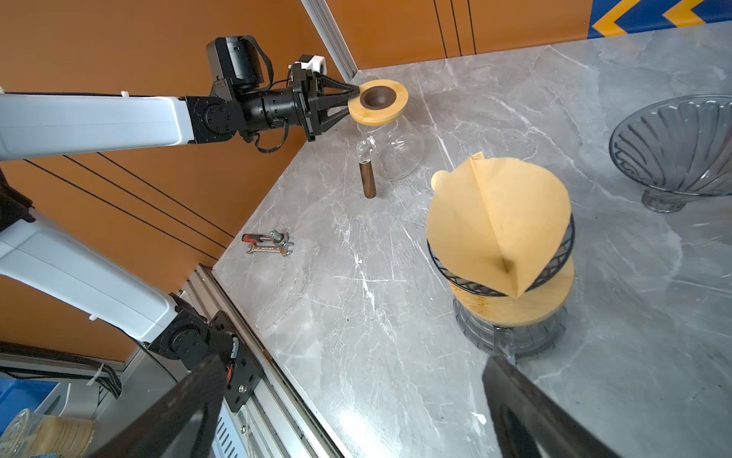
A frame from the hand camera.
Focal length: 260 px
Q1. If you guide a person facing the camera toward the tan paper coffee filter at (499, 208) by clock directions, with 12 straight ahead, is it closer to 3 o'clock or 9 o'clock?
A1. 9 o'clock

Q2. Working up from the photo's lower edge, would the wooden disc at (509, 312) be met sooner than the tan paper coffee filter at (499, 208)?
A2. yes

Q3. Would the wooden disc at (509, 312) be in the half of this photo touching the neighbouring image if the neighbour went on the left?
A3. no

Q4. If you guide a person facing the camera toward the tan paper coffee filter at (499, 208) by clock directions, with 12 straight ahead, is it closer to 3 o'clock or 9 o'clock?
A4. 9 o'clock

